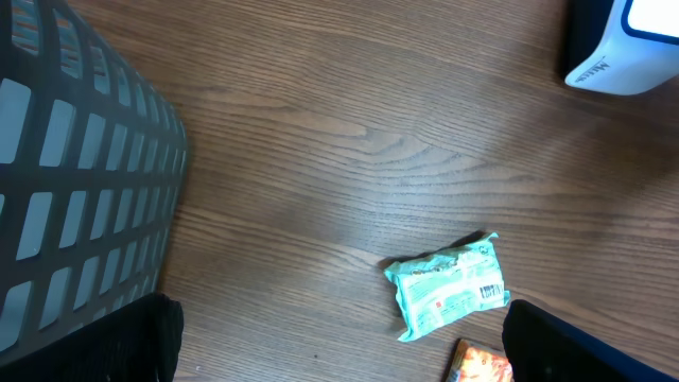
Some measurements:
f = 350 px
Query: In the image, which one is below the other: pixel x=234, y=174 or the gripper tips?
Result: The gripper tips appear below pixel x=234, y=174 in the image.
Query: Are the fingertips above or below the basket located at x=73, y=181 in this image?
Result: In the image, the fingertips are below the basket located at x=73, y=181.
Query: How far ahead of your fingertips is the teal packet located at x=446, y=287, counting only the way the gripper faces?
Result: 7.4 in.
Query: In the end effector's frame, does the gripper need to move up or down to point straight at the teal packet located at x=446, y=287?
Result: You'd move down.
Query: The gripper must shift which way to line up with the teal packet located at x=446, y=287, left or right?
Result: The answer is right.
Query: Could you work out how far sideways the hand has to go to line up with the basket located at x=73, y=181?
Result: Probably 4.6 in left.
